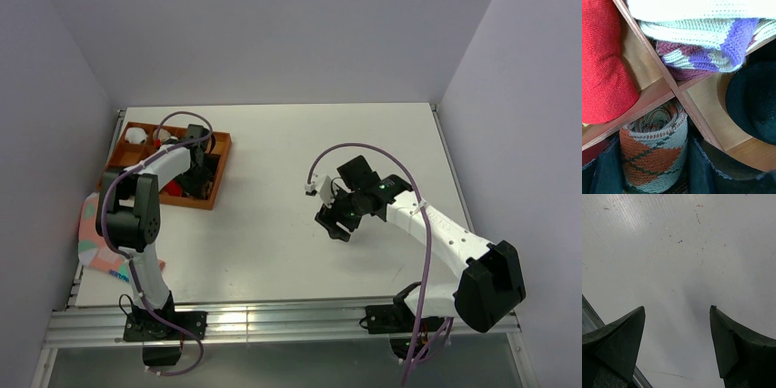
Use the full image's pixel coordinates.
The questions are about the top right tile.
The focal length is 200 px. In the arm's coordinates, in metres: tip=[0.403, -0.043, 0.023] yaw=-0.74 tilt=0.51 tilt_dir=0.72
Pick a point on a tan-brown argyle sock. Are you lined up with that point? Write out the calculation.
Tan-brown argyle sock: at (654, 156)
Going straight down, the gripper lands at: (656, 129)
Gap right in the picture ≈ -0.001 m
Gap up in the picture ≈ 0.009 m (as if seen from straight overhead; perspective puts the point's pixel below the landing spot)
Picture right, in the arm's axes = (cos(yaw), sin(yaw)) = (cos(-0.74), sin(-0.74)) = (0.738, -0.674)
Picture up, in the arm's axes = (-sin(yaw), cos(yaw)) = (0.674, 0.738)
Move = gap right × picture right + gap up × picture up = -0.001 × (0.738, -0.674) + 0.009 × (0.674, 0.738) = (0.005, 0.007) m
New position = tip + move = (0.403, -0.043) + (0.005, 0.007) = (0.408, -0.036) m
Length of the move = √(0.005² + 0.007²) = 0.009 m
Lined up (within 0.02 m)? 0.009 < 0.02, so yes
